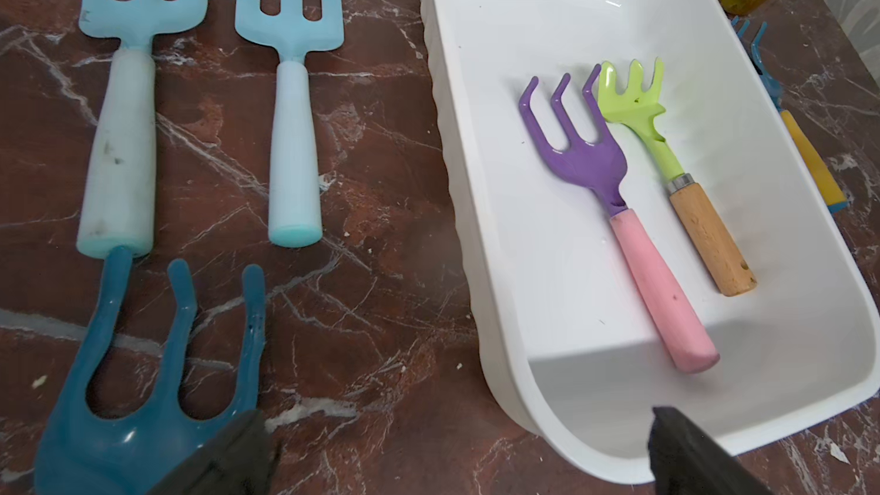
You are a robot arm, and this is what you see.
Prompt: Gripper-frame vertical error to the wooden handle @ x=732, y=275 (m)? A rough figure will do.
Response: down by 0.08

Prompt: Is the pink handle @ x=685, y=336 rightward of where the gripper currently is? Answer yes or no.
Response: Yes.

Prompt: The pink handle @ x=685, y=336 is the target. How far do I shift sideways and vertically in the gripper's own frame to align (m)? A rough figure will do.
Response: right by 0.14, down by 0.09

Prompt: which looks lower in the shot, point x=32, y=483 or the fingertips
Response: Point x=32, y=483.

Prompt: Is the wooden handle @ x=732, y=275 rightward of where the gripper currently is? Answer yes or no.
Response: Yes.

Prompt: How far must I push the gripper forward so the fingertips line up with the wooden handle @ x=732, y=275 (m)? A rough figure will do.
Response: 0.16

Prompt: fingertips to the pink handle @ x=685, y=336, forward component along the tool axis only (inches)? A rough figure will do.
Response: 5

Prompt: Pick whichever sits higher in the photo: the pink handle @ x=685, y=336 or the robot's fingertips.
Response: The pink handle @ x=685, y=336.

